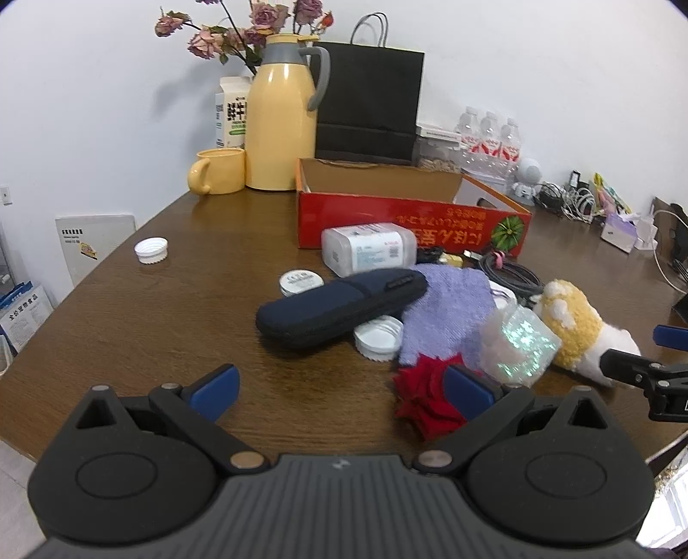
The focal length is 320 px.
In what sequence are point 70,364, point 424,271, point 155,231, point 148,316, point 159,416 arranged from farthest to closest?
point 155,231 > point 424,271 > point 148,316 > point 70,364 > point 159,416

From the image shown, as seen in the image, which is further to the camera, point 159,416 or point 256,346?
point 256,346

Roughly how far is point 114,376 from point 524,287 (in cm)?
40.2

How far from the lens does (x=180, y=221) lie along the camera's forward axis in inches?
17.36

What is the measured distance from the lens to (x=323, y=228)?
371mm

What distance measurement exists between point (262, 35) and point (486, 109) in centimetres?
59.6

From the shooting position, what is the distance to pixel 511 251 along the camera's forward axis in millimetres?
426

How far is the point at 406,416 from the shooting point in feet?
0.602

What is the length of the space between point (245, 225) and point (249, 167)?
0.659 feet

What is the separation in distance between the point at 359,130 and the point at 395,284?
0.544 meters

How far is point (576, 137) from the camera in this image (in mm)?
719

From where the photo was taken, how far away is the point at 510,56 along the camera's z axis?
2.035 ft

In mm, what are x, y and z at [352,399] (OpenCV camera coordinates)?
(7, 75, 206)

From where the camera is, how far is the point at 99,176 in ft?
2.582

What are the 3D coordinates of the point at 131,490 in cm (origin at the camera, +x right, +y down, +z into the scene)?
(-4.0, 3.8, 4.2)

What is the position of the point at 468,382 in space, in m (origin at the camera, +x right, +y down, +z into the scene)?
(0.049, 0.037, 0.114)

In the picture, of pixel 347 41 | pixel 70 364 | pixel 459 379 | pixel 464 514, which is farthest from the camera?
pixel 347 41

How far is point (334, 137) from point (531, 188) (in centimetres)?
57.3

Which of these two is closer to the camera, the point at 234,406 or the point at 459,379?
the point at 459,379

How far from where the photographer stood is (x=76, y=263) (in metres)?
0.945

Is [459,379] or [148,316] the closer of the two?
[459,379]

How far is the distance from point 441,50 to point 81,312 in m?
0.909

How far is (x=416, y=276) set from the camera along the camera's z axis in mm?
259
